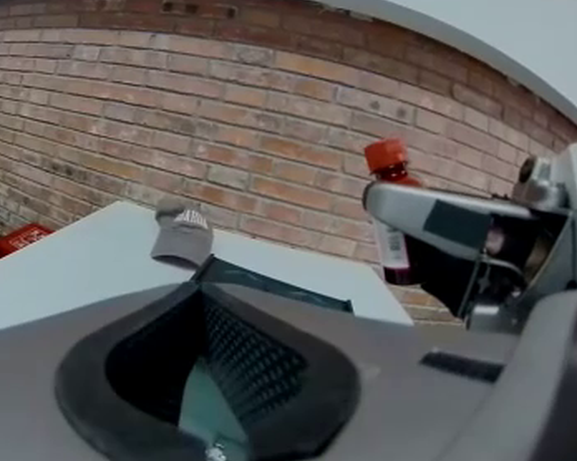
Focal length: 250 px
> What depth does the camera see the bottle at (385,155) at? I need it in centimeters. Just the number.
18.2
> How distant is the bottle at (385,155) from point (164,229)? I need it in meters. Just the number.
0.484
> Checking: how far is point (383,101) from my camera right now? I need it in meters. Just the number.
0.667
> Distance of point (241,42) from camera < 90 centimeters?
Yep.
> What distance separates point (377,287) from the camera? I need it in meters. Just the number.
0.711
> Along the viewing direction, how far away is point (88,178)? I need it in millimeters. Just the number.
619
